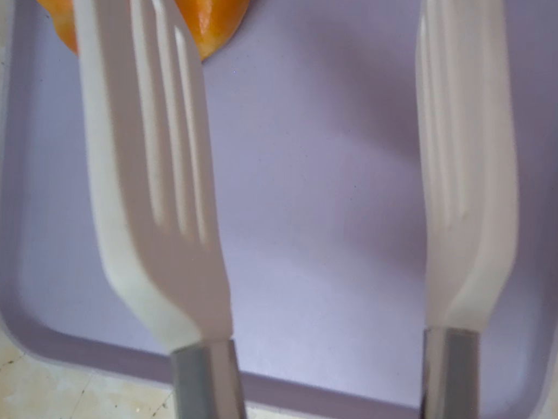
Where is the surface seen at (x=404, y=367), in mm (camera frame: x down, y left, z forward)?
(72, -61, 166)

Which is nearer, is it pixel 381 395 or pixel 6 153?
pixel 381 395

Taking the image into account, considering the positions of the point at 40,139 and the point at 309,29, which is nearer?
the point at 309,29

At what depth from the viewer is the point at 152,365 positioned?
7.51 inches

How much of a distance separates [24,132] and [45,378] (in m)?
0.121

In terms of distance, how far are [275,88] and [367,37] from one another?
0.048 metres

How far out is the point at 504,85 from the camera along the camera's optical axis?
0.059 m

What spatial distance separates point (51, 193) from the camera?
8.07 inches

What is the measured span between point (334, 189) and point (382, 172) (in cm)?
2.3

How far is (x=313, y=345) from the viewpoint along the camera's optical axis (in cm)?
17.6

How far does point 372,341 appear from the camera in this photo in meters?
0.169

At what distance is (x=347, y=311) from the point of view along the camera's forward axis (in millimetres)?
171

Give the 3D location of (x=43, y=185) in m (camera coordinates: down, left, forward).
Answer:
(-0.010, 0.117, 0.206)

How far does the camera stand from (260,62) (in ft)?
0.586

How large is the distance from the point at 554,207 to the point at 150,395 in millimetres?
218

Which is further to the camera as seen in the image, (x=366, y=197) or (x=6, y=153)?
(x=6, y=153)

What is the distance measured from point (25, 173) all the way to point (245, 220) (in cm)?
11.5

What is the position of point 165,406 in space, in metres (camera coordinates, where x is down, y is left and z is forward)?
(0.097, 0.058, 0.197)

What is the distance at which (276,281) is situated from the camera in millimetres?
179

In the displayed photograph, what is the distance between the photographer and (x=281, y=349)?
7.06 inches

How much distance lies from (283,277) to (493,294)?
0.415ft
